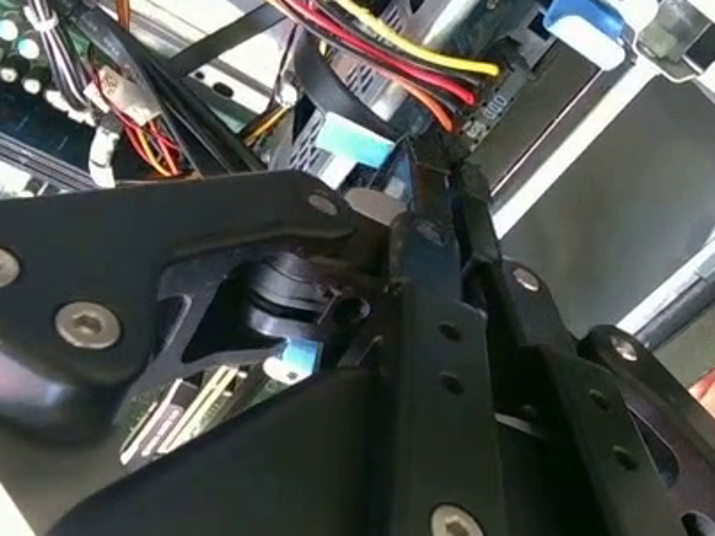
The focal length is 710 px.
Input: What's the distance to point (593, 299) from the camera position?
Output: 214 millimeters
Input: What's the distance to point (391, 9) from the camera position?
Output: 182 millimeters
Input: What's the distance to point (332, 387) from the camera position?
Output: 83 millimeters
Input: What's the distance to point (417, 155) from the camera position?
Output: 144 millimeters
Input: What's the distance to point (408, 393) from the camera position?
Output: 77 millimeters
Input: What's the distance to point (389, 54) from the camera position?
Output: 145 millimeters
